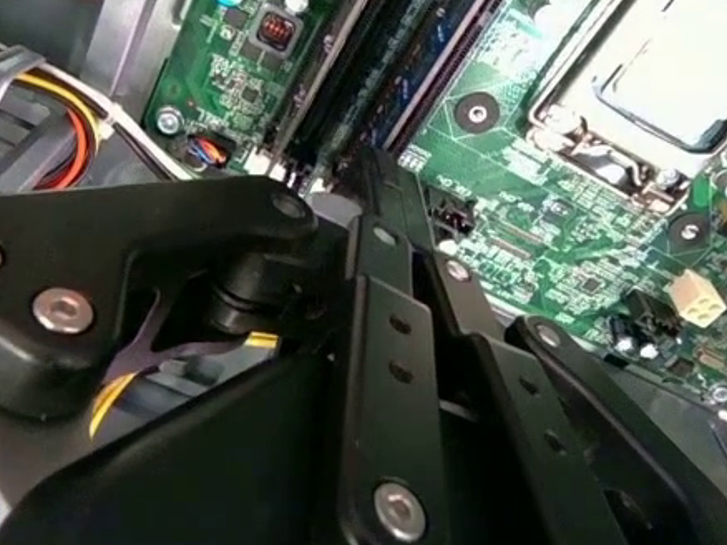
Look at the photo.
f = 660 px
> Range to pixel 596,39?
~162 mm
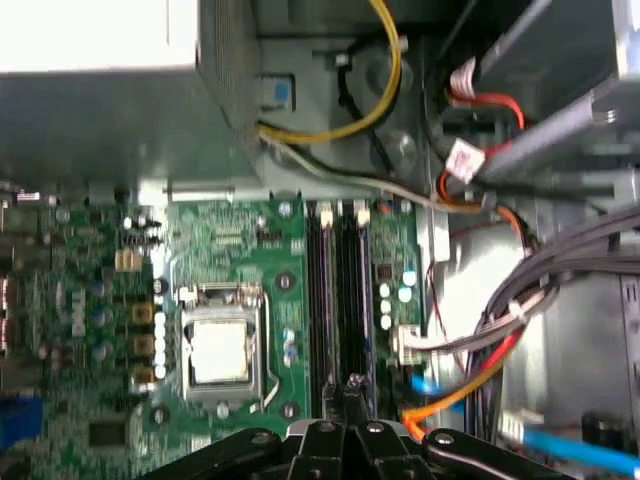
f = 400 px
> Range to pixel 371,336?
~211 mm
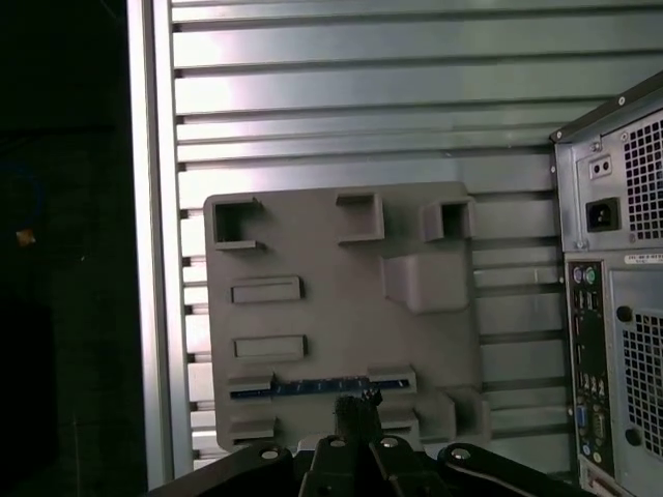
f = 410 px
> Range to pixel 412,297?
~200 mm
